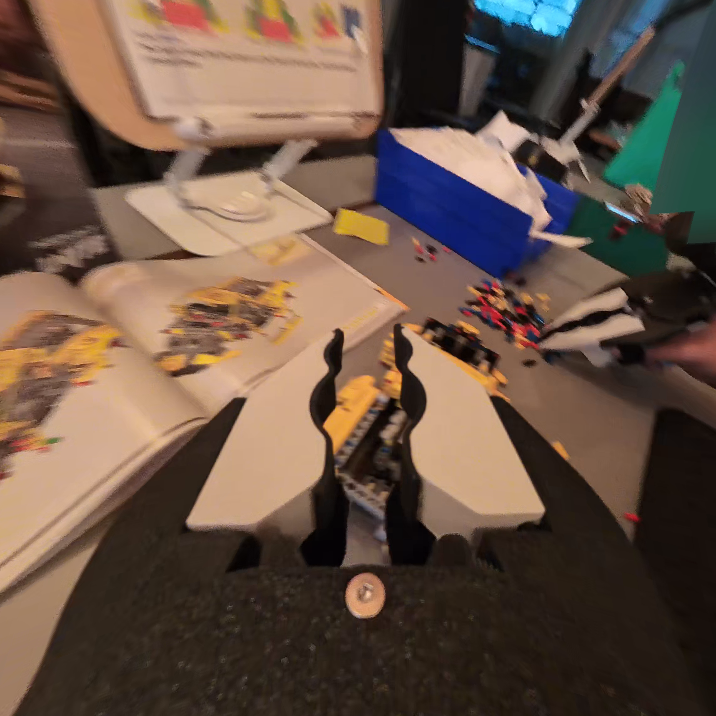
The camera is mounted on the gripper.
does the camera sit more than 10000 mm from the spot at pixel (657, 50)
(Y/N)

N

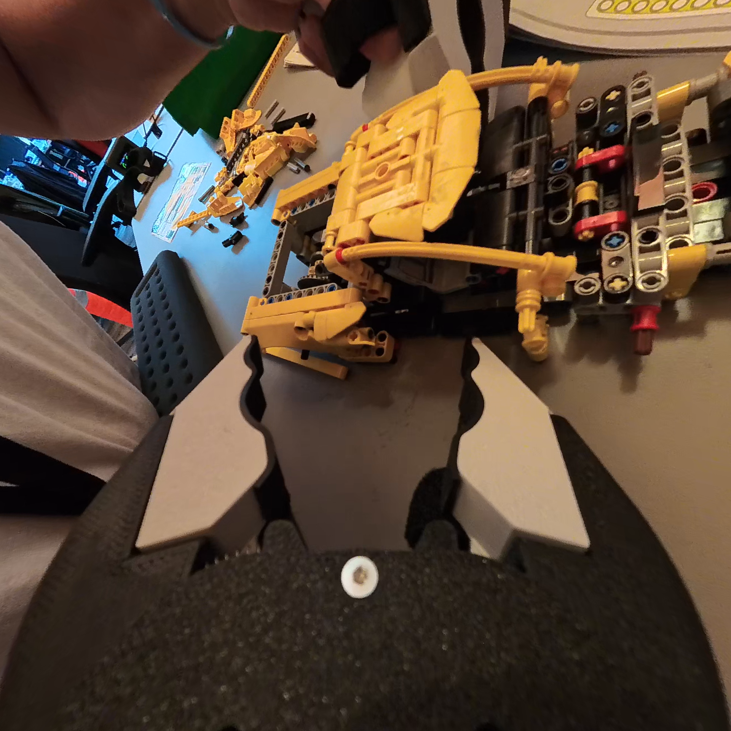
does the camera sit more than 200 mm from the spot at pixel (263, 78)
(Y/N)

Y

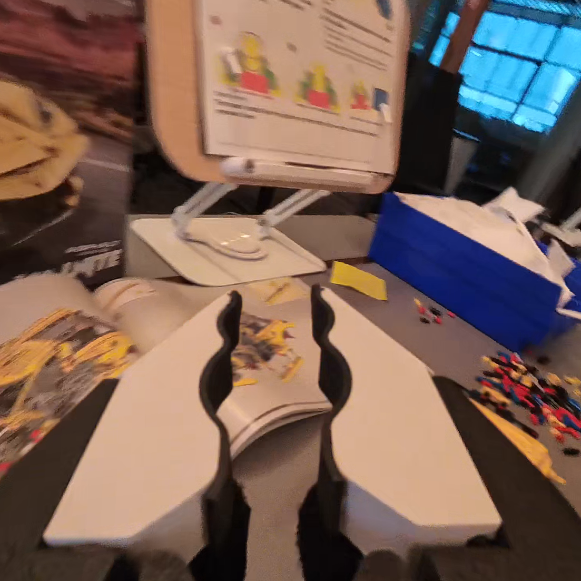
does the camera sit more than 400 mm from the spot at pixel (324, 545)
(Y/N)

N

